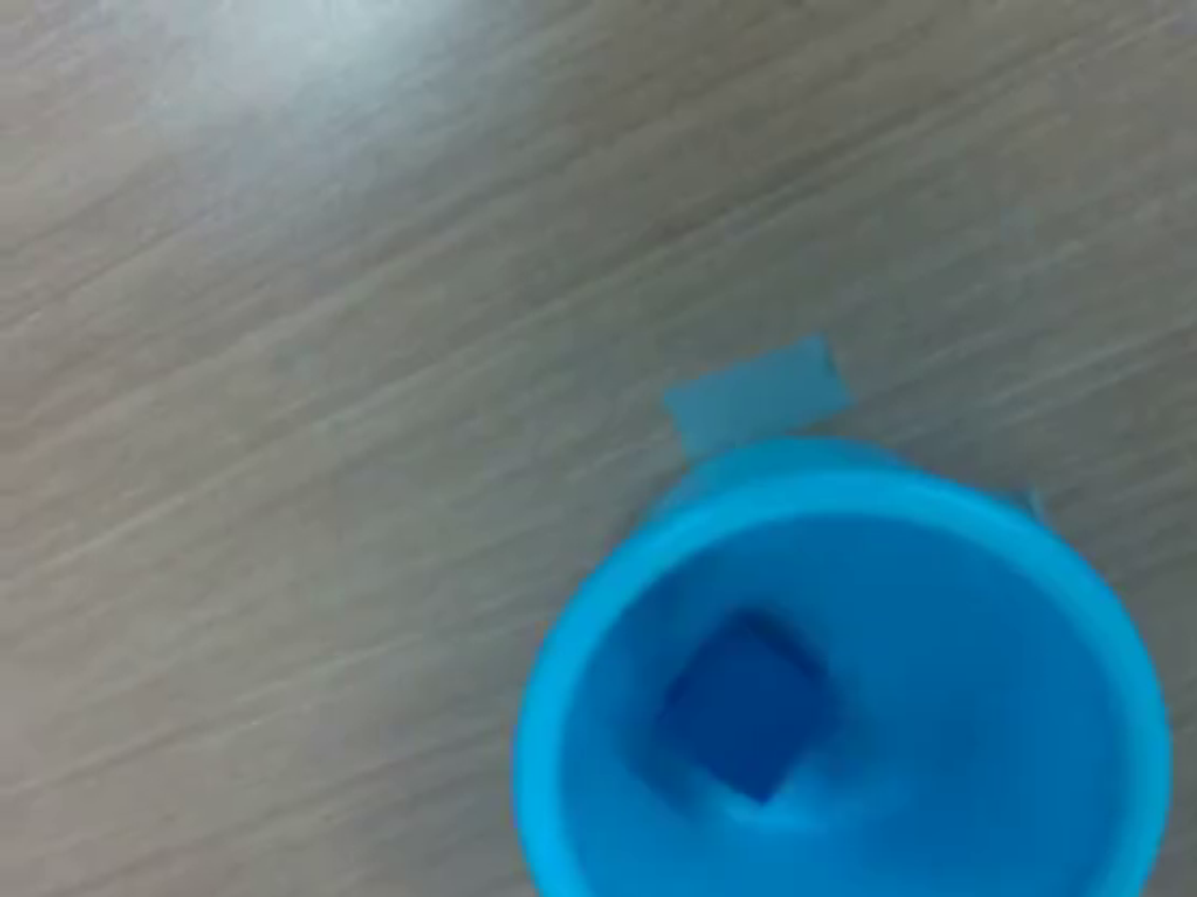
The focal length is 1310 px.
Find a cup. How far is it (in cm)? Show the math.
Pixel: (566, 673)
Endpoints: (527, 686), (1159, 686)
Size in the image = 1159 - 527 = 632 px
Real size ≈ 9.6 cm
Depth = focal length × real size / size in the image = 1310 × 9.6 / 632 = 19.9 cm
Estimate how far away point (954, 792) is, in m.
0.263
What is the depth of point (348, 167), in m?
0.251
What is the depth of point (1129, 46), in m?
0.244
